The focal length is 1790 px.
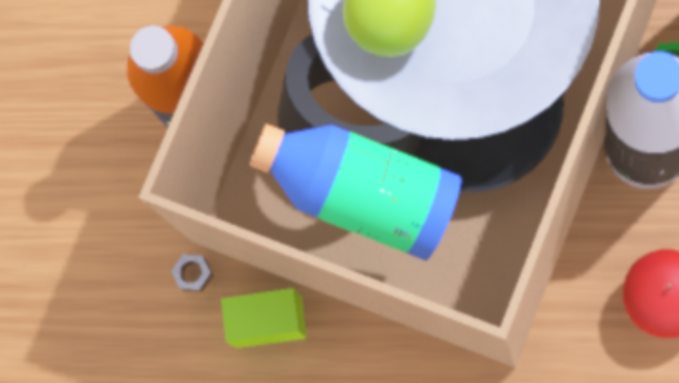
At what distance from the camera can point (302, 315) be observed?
1319 millimetres

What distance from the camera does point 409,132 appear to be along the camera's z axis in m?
1.24

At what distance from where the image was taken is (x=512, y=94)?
124.6 cm

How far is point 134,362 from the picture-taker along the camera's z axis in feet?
4.39

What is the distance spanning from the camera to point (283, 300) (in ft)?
4.24

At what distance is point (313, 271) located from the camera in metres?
1.20

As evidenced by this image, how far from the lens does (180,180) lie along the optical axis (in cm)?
124.2

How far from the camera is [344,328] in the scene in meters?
1.32
